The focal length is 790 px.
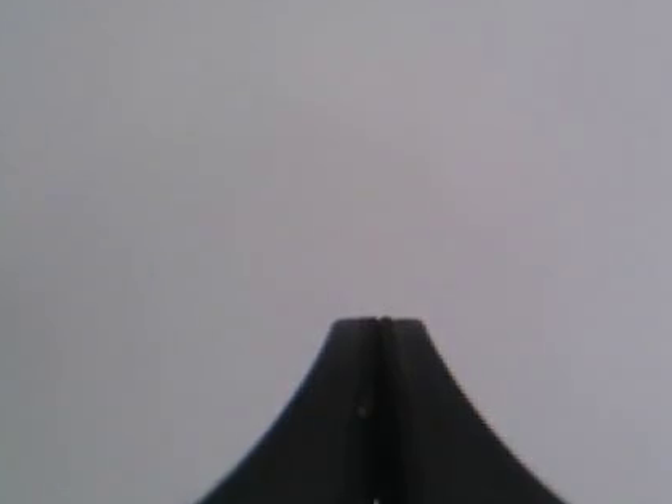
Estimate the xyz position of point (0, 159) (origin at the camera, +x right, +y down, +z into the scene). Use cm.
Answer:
(-15.9, -4.5, 38.4)

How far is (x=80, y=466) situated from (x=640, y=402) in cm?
25.3

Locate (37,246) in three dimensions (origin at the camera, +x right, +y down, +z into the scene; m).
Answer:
(-0.140, -0.003, 0.383)

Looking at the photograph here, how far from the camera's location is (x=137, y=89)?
376mm

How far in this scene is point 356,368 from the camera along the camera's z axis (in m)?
0.100

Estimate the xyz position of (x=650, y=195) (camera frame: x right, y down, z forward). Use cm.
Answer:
(14.3, -2.6, 35.2)

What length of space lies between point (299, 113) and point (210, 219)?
65 mm

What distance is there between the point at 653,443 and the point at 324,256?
0.546ft

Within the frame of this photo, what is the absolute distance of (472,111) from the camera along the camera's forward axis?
0.359 metres

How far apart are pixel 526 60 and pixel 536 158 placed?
4.6cm

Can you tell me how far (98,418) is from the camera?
38.0 cm

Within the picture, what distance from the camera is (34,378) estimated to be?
0.384 m

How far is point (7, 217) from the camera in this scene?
1.260ft

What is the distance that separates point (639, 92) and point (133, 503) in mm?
295

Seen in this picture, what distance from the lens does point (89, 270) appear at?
14.97 inches

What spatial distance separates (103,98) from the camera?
1.239 feet

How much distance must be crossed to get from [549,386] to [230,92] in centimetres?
19.9

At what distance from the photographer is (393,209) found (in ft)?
1.195
